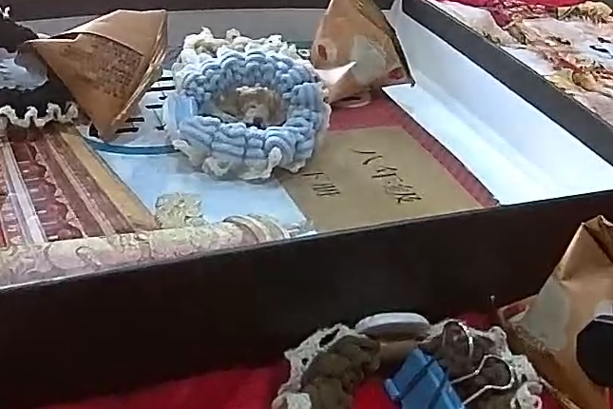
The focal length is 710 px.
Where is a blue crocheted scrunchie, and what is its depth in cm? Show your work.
Pixel: (246, 86)
Edges: (169, 97), (328, 115)
Apparent size = sqrt((328 - 169)^2 + (115 - 97)^2) = 160 px
Actual size: about 6.2 cm
Distance from the camera = focal length * actual size / apparent size = 710 * 6.2 / 160 = 27.5 cm
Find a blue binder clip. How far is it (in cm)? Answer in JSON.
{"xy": [421, 390], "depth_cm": 18.8}
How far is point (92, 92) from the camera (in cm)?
26.3
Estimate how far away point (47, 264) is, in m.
0.21
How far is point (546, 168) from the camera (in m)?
0.29
